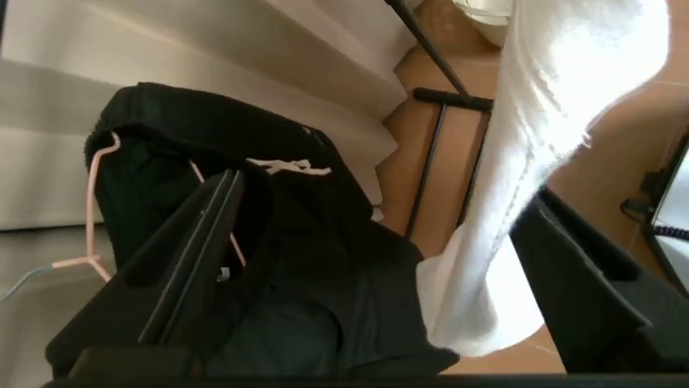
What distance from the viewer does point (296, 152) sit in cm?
50.9

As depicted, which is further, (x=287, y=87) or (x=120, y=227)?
(x=287, y=87)

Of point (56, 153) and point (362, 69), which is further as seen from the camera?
point (362, 69)

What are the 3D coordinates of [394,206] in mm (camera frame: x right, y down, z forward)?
(196, 51, 1321)

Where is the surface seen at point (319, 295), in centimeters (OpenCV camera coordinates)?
(-2.4, 10.5, 35.7)

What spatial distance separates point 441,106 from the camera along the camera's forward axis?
1.252 metres

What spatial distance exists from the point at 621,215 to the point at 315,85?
939mm

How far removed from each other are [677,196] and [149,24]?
1074 millimetres

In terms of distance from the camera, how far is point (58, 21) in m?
0.425

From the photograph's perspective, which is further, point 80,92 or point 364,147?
point 364,147

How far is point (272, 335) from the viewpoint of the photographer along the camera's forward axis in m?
0.314

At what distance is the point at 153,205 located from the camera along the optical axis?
1.125 ft

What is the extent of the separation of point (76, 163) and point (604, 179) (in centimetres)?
125.5

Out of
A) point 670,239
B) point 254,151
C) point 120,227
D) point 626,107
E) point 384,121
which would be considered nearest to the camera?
point 120,227

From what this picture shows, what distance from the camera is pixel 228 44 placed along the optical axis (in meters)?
0.655

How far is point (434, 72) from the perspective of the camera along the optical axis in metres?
1.270

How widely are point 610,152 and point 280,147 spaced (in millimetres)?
1020

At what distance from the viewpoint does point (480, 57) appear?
119.7cm

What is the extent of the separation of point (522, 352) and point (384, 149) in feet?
2.576

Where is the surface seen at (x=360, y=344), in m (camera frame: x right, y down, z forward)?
(0.019, 0.163, 0.375)

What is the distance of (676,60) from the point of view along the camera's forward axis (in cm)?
94.1

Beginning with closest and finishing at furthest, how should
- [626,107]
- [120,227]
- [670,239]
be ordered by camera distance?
[120,227]
[670,239]
[626,107]

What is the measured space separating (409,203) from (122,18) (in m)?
1.017
